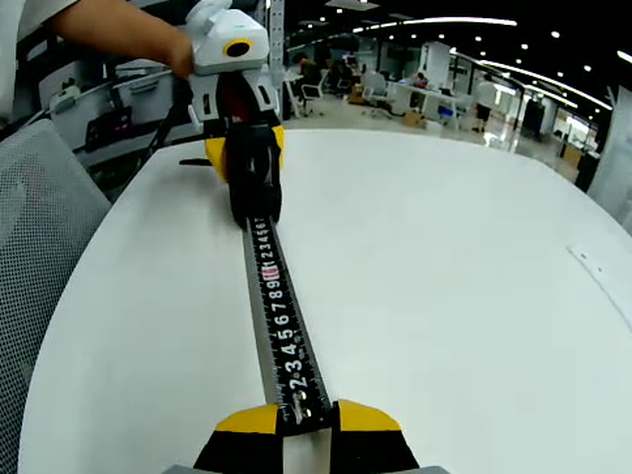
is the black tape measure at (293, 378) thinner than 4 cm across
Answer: Yep.
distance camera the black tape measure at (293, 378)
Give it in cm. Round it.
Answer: I'd say 12 cm.
